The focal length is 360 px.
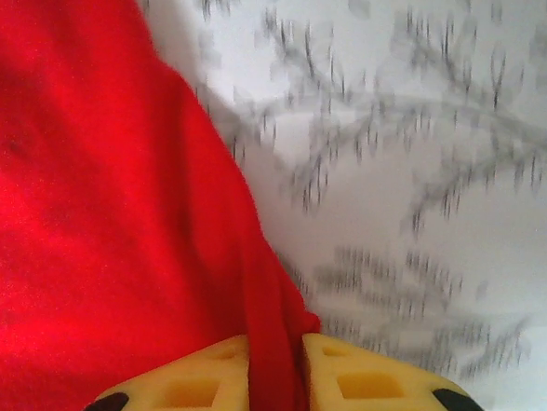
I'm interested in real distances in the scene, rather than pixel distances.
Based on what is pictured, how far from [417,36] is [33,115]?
9.4cm

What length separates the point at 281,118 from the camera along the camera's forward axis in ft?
0.298

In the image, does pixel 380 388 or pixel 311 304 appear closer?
pixel 380 388

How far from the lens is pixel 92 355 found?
94 millimetres

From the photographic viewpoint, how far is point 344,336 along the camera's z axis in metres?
0.097

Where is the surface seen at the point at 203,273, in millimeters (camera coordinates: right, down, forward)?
(-17, 17, 90)

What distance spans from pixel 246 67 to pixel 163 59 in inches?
0.83

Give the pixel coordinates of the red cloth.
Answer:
(86, 222)

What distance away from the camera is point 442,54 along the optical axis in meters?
0.087

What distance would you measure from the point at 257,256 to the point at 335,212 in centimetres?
2.3

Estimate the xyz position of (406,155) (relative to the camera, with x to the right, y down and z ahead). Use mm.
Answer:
(33, -12, 90)

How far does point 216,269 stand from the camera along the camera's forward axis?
90 millimetres

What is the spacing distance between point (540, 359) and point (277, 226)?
0.257ft

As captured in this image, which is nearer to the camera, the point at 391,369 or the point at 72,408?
the point at 391,369

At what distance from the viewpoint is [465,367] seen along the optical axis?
0.096 meters

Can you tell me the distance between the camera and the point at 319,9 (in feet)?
0.287

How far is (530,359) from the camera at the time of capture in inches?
3.73
